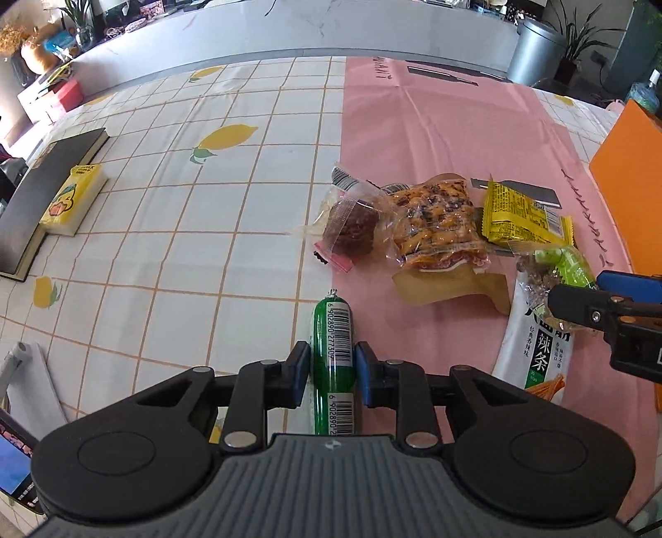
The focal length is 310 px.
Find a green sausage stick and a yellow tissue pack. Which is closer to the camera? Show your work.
Green sausage stick: at (333, 352), depth ≈ 13.5 cm
Yellow tissue pack: at (74, 198), depth ≈ 20.3 cm
Compare the depths: 13.5 < 20.3
Answer: green sausage stick
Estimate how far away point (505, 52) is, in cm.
113.2
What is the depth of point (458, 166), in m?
0.241
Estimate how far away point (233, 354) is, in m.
0.168
